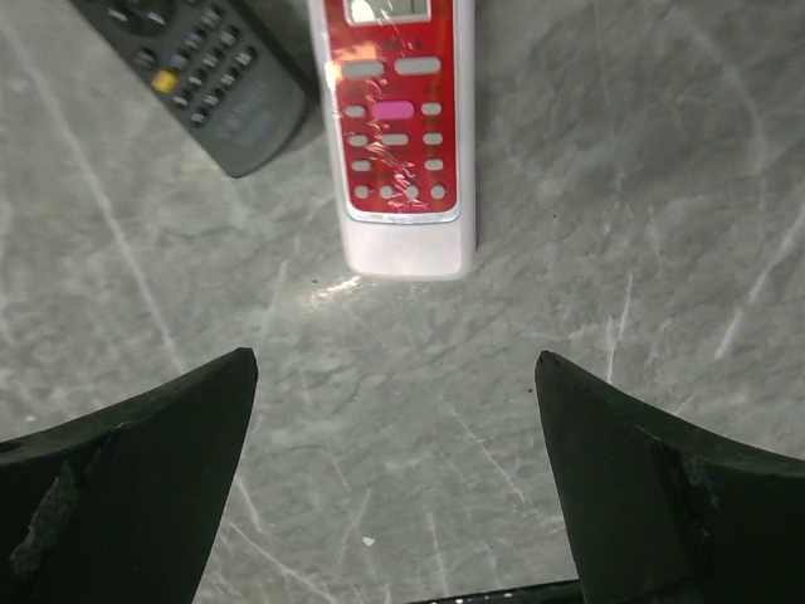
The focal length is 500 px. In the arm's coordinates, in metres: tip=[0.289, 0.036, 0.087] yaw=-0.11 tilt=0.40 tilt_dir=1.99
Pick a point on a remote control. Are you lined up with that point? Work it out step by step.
Remote control: at (395, 59)
Spot straight below the gripper: (431, 270)
Offset right in the picture ≈ -0.013 m
Offset up in the picture ≈ 0.078 m
Picture right, in the arm's axes = (cos(yaw), sin(yaw)) = (cos(-0.11), sin(-0.11)) = (0.994, -0.110)
Picture up, in the arm's axes = (-sin(yaw), cos(yaw)) = (0.110, 0.994)
Move = offset right × picture right + offset up × picture up = -0.013 × (0.994, -0.110) + 0.078 × (0.110, 0.994) = (-0.004, 0.079) m
Goal = tip + move = (0.289, 0.036) + (-0.004, 0.079) = (0.285, 0.115) m
Distance to move = √((-0.004)² + 0.079²) = 0.079 m
Lined up (within 0.02 m)? 0.079 ≥ 0.02, so no
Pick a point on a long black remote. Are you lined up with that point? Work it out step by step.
Long black remote: at (210, 62)
Spot straight below the gripper: (431, 270)
Offset right in the picture ≈ -0.075 m
Offset up in the picture ≈ 0.077 m
Picture right, in the arm's axes = (cos(yaw), sin(yaw)) = (cos(-0.11), sin(-0.11)) = (0.994, -0.110)
Picture up, in the arm's axes = (-sin(yaw), cos(yaw)) = (0.110, 0.994)
Move = offset right × picture right + offset up × picture up = -0.075 × (0.994, -0.110) + 0.077 × (0.110, 0.994) = (-0.066, 0.085) m
Goal = tip + move = (0.289, 0.036) + (-0.066, 0.085) = (0.223, 0.121) m
Distance to move = √((-0.066)² + 0.085²) = 0.108 m
Lined up (within 0.02 m)? 0.108 ≥ 0.02, so no
